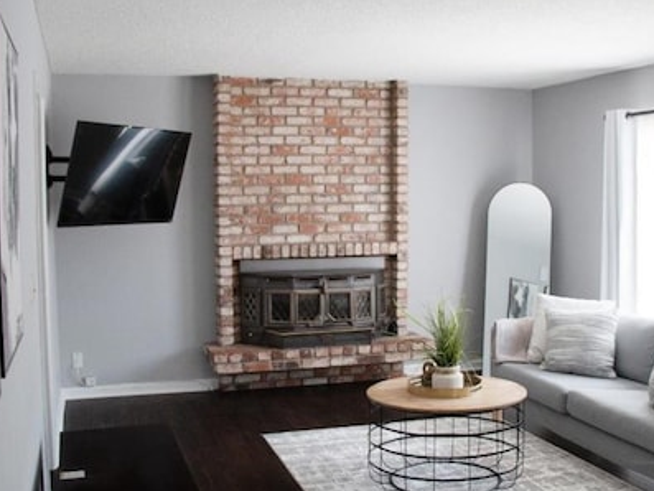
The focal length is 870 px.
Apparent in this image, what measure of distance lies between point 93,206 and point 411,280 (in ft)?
9.76

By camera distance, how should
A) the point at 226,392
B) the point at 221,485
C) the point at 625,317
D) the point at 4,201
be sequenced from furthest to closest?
the point at 226,392 > the point at 625,317 > the point at 221,485 > the point at 4,201

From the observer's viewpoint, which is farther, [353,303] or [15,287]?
[353,303]

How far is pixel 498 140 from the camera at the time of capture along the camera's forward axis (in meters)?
7.56

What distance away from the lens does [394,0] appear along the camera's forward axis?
4.03 m

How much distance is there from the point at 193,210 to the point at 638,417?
380 cm

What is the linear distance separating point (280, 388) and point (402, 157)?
6.85 feet

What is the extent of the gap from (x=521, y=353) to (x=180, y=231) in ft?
9.09

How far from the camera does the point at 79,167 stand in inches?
200

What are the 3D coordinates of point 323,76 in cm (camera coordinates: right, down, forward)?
(-2, -129, 671)

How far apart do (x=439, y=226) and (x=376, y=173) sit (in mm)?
754

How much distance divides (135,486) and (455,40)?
3242 mm

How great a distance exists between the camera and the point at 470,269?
294 inches

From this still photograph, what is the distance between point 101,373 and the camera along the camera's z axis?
22.0 feet

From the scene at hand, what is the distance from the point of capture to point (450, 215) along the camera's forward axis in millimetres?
7428

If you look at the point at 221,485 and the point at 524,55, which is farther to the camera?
the point at 524,55

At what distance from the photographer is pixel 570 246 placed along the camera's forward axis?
7.07 metres

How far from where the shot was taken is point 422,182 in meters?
7.34

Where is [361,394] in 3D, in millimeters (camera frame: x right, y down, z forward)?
(262, 1126, 6583)

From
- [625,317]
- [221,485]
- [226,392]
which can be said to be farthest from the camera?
[226,392]

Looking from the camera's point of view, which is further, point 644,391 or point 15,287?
point 644,391

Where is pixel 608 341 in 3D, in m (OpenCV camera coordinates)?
(1.74, 0.60, 5.31)

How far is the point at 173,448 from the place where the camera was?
343 cm
